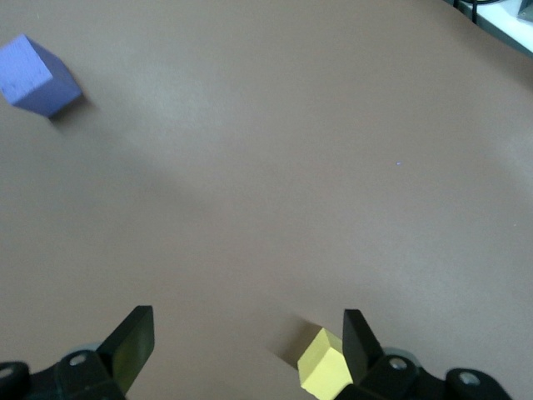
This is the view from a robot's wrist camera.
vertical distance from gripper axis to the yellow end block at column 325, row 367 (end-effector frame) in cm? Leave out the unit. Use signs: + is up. -14.2
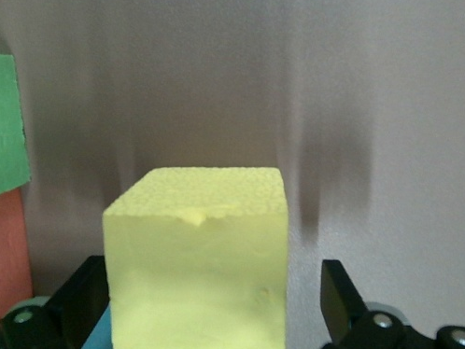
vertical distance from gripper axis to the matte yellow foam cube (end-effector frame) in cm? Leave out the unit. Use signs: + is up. +2.8
